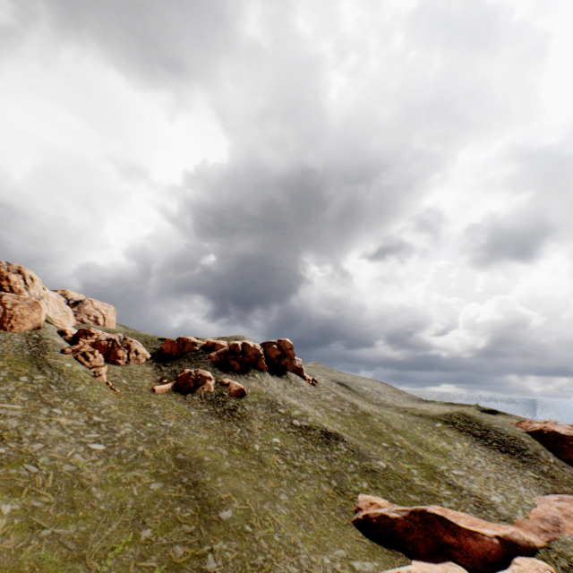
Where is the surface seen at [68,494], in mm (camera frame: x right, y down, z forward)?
(-17311, 16529, 22750)

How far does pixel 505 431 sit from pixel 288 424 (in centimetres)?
4457

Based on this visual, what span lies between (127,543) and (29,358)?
29452mm

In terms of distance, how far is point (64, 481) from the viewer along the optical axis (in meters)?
23.7

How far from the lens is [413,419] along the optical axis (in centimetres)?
5962

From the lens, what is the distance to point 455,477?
3916 cm

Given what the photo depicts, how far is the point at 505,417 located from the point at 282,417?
63205 millimetres

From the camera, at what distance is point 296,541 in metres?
23.8

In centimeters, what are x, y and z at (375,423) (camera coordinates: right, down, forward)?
(1621, 2484, 5212)

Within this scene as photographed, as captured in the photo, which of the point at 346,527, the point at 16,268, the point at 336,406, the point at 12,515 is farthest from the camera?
the point at 16,268

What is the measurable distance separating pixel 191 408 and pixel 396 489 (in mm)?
28849

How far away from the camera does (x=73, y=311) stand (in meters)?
76.1

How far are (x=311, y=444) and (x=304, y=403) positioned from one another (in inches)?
511

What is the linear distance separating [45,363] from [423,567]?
47.7 m

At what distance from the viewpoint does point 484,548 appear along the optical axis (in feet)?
86.4

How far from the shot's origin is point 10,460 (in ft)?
76.8

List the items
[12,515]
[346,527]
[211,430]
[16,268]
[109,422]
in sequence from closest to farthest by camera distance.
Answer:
1. [12,515]
2. [346,527]
3. [109,422]
4. [211,430]
5. [16,268]

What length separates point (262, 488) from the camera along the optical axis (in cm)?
2917

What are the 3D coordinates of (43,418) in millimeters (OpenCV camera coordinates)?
(-25029, 13598, 29500)

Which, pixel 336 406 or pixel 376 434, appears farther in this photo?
pixel 336 406

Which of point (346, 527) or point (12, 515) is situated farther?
point (346, 527)

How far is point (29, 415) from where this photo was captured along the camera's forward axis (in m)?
29.0

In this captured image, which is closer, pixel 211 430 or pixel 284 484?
pixel 284 484
